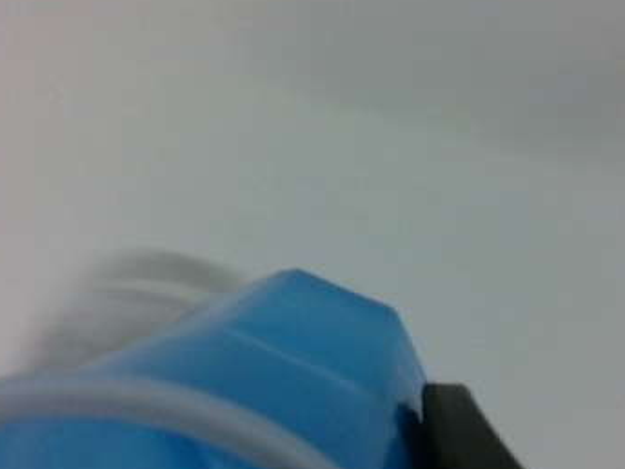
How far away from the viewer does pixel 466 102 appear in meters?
0.22

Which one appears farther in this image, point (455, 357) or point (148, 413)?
point (455, 357)

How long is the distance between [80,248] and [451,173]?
10.8 centimetres

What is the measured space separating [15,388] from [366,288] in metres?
0.09

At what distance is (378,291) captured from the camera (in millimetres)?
224

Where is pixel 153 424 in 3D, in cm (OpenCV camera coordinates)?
(-2.9, 3.5, 15.3)

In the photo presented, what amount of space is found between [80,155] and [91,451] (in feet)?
0.36

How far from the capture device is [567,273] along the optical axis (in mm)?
214

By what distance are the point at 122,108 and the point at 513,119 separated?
0.355 ft

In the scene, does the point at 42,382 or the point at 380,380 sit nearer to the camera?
the point at 42,382

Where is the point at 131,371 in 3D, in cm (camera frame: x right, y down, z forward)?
(-3.6, 2.7, 16.4)

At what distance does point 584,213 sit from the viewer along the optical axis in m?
0.21

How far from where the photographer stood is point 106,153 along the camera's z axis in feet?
0.78

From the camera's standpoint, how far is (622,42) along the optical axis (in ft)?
0.68

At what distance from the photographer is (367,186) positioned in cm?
22.4

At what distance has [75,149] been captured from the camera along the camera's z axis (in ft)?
0.79

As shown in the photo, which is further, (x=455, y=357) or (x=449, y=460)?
(x=455, y=357)
